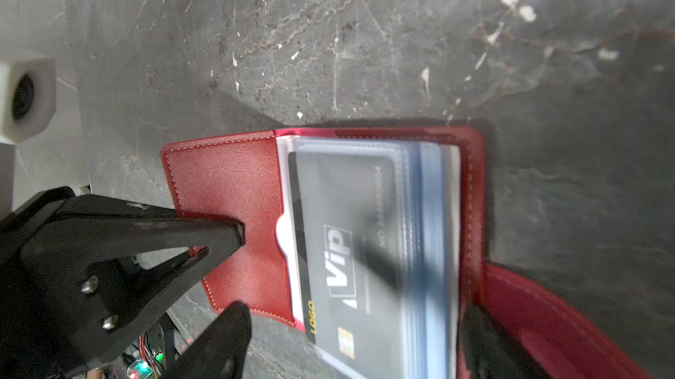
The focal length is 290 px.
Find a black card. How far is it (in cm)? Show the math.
Location: (342, 186)
Opposite edges: (340, 154), (357, 371)
Apparent size = √((357 - 340)² + (371 - 154)²) = 218 px
Real size ≈ 8.6 cm
Depth = focal length · real size / apparent size = 290 · 8.6 / 218 = 11.4 cm
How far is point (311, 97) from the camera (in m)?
0.13
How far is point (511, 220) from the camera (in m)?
0.09
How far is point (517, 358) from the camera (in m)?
0.07
